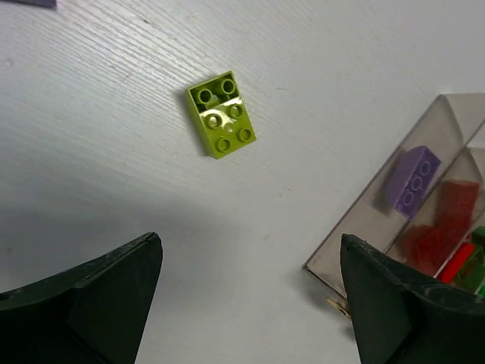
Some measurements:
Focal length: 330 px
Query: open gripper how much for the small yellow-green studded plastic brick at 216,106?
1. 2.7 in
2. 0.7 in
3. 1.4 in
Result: 3
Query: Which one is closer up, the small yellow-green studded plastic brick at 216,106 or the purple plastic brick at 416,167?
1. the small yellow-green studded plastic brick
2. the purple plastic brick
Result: 1
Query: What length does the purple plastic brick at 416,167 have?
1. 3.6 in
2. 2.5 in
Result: 2
